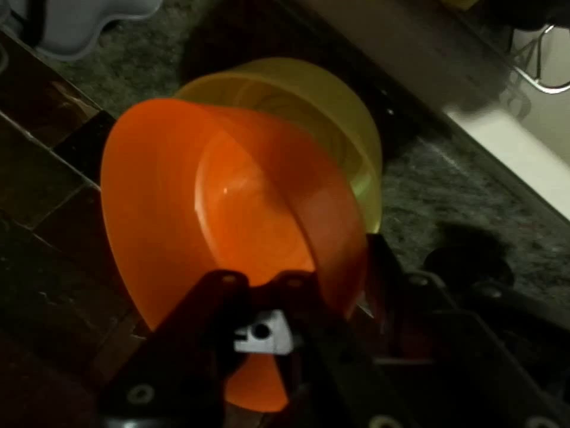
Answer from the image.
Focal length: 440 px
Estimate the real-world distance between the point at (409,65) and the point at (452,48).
It's about 27 mm.
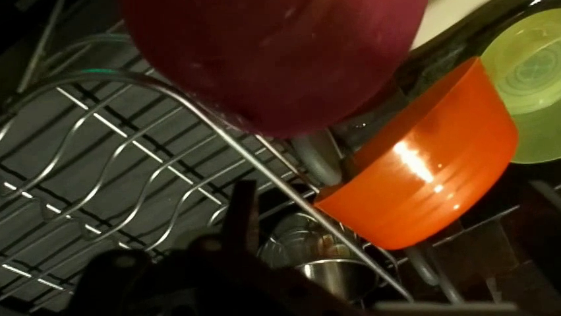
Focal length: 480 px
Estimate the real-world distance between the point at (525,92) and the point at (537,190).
It's about 264 mm.
